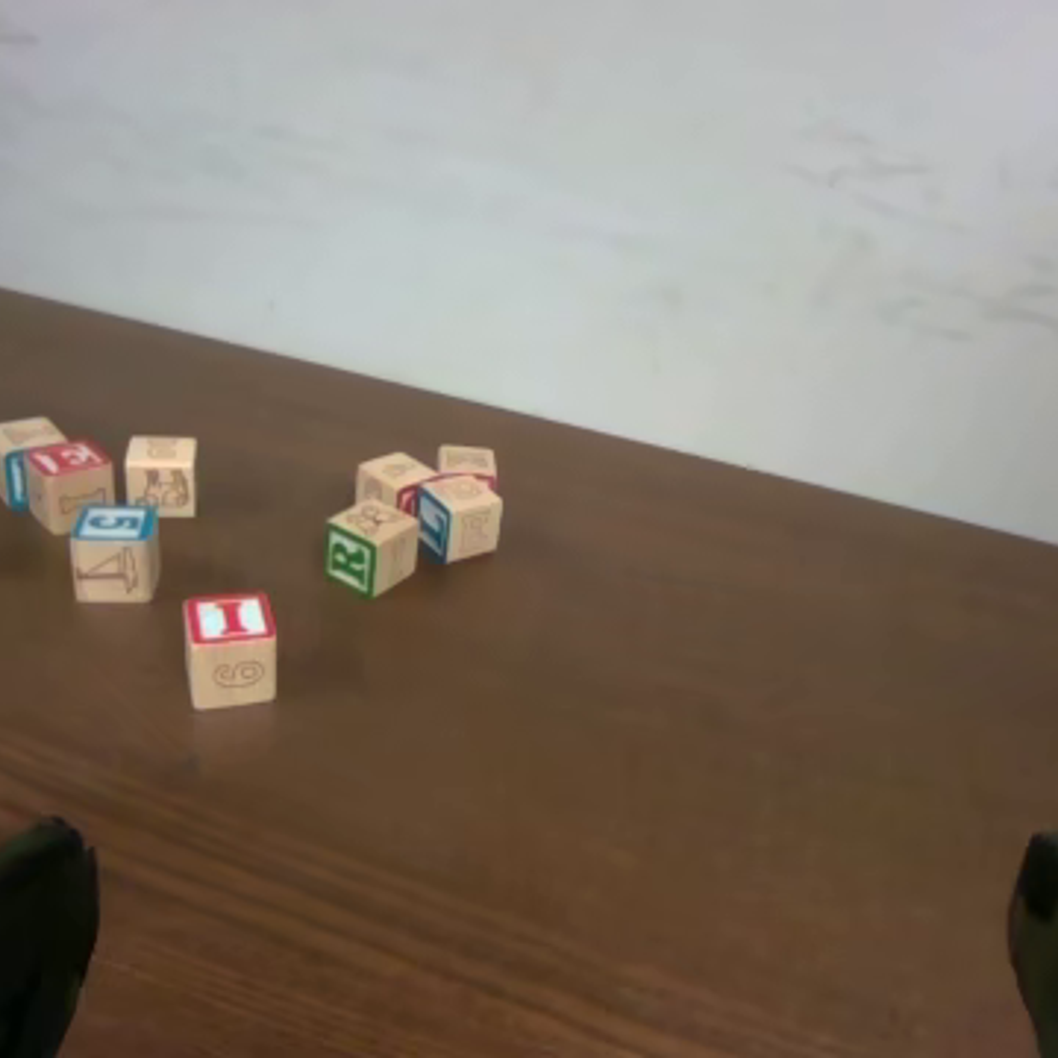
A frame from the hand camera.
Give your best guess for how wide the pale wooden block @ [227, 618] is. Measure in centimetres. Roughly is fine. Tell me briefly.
The breadth of the pale wooden block @ [227, 618] is about 3 cm.

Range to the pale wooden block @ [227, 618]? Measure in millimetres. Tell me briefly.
In camera coordinates, the pale wooden block @ [227, 618] has a depth of 350 mm.

